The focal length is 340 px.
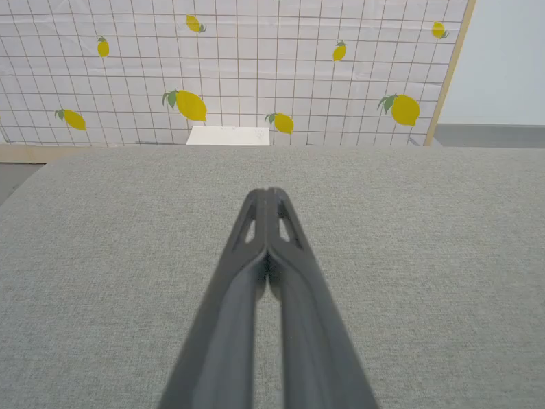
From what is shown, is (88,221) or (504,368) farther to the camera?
(88,221)

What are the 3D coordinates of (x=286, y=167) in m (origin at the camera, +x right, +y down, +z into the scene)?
(0.015, -0.042, 0.382)

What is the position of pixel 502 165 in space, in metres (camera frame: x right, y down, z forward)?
(0.271, -0.046, 0.404)

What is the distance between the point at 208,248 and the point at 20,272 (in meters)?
0.153

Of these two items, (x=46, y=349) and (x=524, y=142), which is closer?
(x=46, y=349)

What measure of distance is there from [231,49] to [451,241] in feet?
2.257

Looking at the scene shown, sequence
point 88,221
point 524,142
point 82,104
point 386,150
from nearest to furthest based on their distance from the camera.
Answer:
point 88,221 < point 386,150 < point 82,104 < point 524,142

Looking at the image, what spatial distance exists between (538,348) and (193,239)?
9.86 inches

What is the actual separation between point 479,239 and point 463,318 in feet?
0.295

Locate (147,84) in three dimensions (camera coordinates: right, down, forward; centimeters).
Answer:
(-32.7, -31.2, 83.3)

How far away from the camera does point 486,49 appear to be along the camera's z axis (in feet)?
3.199

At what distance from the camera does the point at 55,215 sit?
31.9cm

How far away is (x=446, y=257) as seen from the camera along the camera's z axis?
0.907 ft

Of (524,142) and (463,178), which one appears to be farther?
(524,142)

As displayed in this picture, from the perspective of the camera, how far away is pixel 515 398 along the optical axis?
19.8cm

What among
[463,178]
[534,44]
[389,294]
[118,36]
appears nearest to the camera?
[389,294]

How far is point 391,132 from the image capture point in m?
0.940

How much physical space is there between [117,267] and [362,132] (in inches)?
31.93

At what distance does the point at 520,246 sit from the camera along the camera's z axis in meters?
0.293

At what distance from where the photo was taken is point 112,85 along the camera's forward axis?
2.721ft

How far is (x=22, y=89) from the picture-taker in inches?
32.44

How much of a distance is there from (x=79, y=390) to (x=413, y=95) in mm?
919

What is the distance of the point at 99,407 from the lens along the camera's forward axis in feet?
0.621
